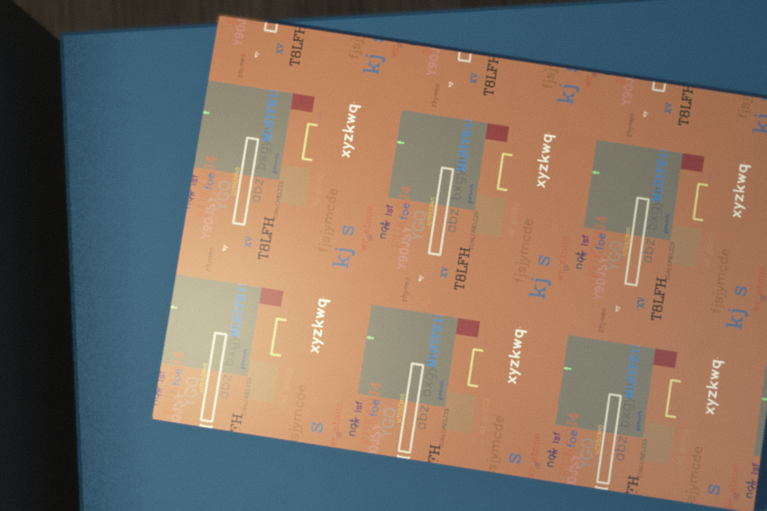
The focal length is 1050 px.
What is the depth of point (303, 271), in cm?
37.9
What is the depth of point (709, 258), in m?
0.379
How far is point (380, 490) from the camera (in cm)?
38.7
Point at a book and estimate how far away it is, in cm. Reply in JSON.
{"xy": [475, 265], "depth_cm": 37.9}
